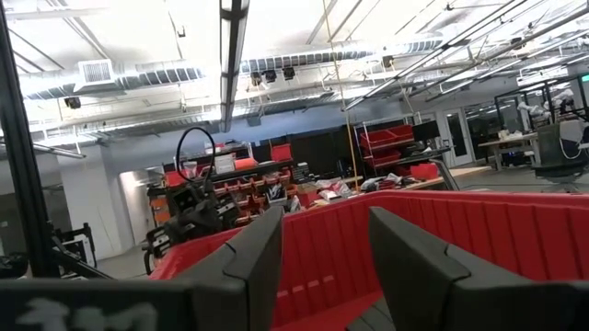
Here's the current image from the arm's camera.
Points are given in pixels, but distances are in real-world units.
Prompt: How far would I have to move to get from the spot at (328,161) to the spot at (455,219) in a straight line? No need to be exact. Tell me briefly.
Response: About 16 feet, straight-line.

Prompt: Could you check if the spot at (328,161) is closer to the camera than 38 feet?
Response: yes

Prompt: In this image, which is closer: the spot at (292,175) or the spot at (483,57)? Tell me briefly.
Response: Going with the spot at (292,175).

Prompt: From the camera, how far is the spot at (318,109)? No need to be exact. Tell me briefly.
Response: 19 feet from the camera.

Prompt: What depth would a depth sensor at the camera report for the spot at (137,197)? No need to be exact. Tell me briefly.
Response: The depth is 18 feet.

